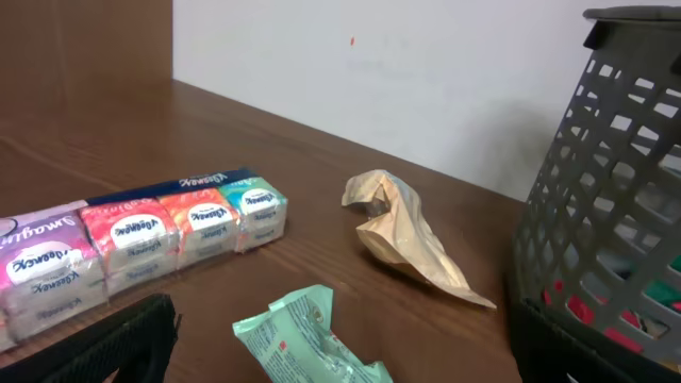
In the camera view, which side of the beige packet at <396, 234>, left or right, faces toward the gripper?
left
If the beige packet at <396, 234> slid steadily rightward across the picture while the light green packet at <287, 336> stayed put, would their side-to-side gap shrink at first?
no
Suppose the light green packet at <287, 336> and the beige packet at <396, 234> traded spots. Would the light green packet at <287, 336> then be farther from the camera than the beige packet at <396, 234>?
yes
If the arm drove the camera straight at either of the beige packet at <396, 234> or the light green packet at <287, 336> at the same speed, which would leave more time to stop before impact?
the beige packet
